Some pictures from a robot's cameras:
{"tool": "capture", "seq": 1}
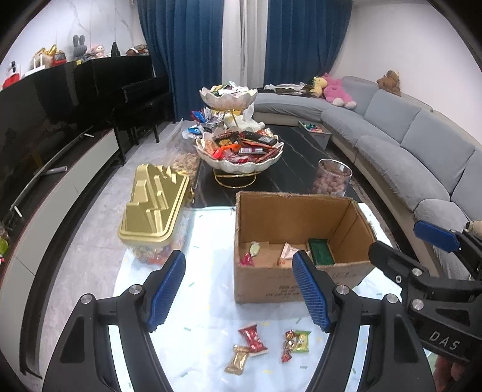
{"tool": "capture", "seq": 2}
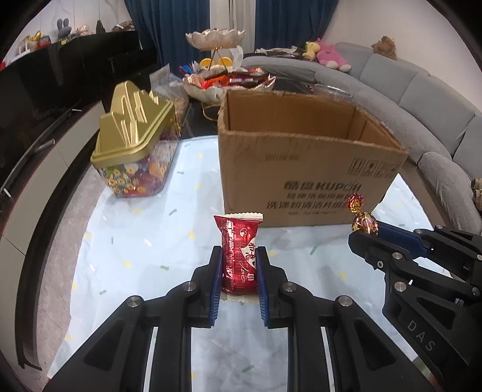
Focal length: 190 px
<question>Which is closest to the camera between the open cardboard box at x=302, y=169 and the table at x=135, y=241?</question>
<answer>the open cardboard box</answer>
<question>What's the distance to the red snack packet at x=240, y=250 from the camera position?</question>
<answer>~0.108 m</answer>
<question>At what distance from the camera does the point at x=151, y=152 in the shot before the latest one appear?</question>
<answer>~1.660 m</answer>
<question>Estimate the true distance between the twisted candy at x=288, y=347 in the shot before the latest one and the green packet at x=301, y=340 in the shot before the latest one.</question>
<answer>~0.027 m</answer>
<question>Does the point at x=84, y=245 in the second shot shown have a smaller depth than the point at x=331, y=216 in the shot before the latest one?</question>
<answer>yes</answer>
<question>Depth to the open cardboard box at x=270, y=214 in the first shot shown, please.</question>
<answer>~0.348 m</answer>
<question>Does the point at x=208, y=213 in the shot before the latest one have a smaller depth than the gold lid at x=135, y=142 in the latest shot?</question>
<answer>no</answer>
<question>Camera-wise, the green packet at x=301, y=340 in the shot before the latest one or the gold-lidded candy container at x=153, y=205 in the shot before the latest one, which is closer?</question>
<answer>the green packet</answer>
